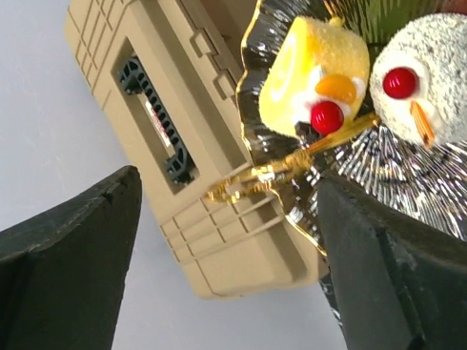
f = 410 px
Prompt: Suppose the picture is mirrored left-to-right. Is the white dome cake seen at (x=442, y=84) then to the right or left of the gold handle seen at (x=282, y=167)?
Response: left

Prompt: If a vertical line swept across the image from left to right, which would it hit last: the white dome cake seen at (x=442, y=84) or the gold handle seen at (x=282, y=167)?
Response: the white dome cake

